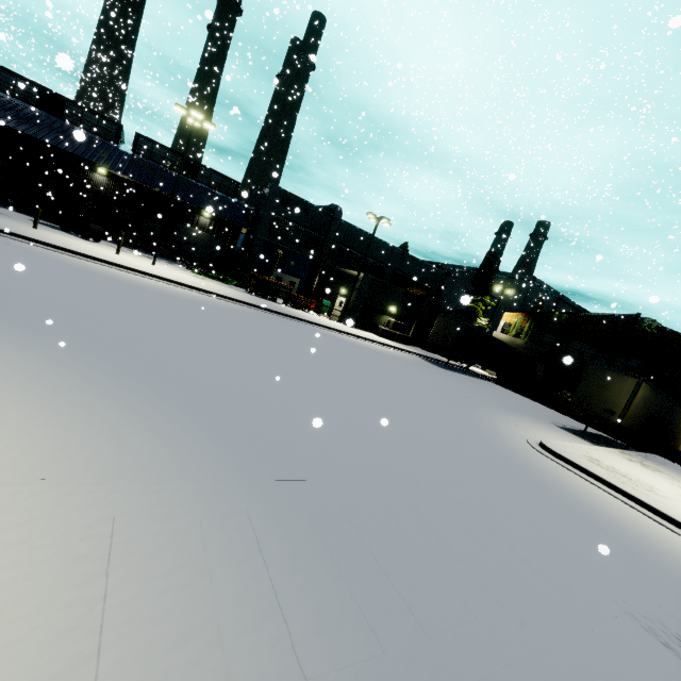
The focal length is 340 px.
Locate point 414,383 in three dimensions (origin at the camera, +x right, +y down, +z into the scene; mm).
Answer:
(3648, 2126, 16797)

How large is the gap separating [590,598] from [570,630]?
1137 millimetres

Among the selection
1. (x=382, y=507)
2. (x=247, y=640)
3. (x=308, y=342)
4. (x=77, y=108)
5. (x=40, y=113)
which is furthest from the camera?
(x=77, y=108)

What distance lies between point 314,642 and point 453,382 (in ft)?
68.3

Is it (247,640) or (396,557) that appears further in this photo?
(396,557)

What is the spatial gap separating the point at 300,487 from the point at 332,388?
5.72 m

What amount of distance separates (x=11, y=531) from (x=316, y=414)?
567cm

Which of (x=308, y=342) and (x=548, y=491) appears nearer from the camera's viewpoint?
(x=548, y=491)

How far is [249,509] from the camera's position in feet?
13.9

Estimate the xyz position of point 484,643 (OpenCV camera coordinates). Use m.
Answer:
(1.52, 3.18, 3.58)

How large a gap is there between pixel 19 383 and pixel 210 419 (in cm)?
276

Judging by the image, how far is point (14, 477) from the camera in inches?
137

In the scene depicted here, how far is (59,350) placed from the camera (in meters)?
6.55

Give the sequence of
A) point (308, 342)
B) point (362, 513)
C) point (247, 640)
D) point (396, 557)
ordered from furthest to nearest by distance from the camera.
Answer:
1. point (308, 342)
2. point (362, 513)
3. point (396, 557)
4. point (247, 640)

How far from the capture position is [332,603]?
11.1 feet

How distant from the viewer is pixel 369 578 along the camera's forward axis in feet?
12.7

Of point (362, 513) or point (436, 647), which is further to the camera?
point (362, 513)

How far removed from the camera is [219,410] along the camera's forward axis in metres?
6.54

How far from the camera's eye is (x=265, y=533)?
3947 millimetres

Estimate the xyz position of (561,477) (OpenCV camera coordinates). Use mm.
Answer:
(6753, 4182, 10414)

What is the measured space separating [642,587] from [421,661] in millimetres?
5333

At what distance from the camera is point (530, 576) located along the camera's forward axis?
5008mm

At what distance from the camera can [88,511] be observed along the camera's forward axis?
11.1 feet
